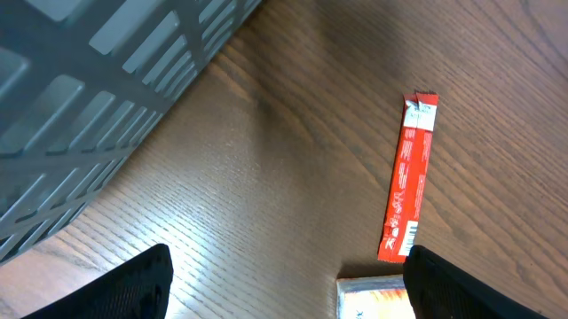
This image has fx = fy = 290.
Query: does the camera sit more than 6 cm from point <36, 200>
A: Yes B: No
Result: A
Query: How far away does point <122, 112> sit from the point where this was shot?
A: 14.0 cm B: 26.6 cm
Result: A
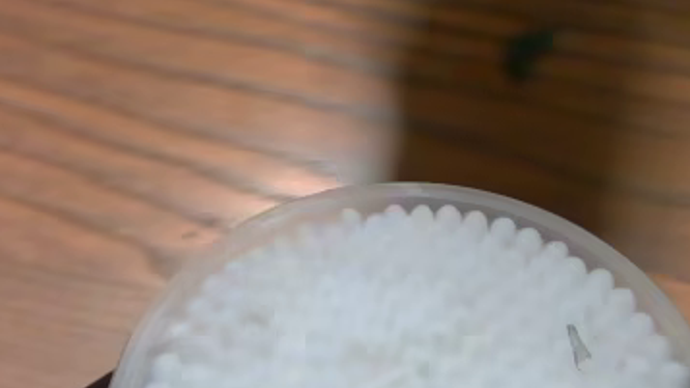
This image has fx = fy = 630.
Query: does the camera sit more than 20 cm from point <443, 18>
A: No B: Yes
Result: A
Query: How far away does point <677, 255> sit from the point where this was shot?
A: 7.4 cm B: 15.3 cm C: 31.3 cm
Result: B
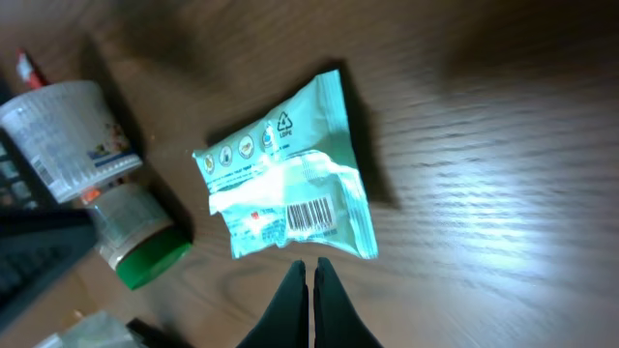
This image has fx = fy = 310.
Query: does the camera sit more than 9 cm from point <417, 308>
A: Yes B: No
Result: A
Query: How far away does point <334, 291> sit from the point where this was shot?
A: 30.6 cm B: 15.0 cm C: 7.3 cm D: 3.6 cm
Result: C
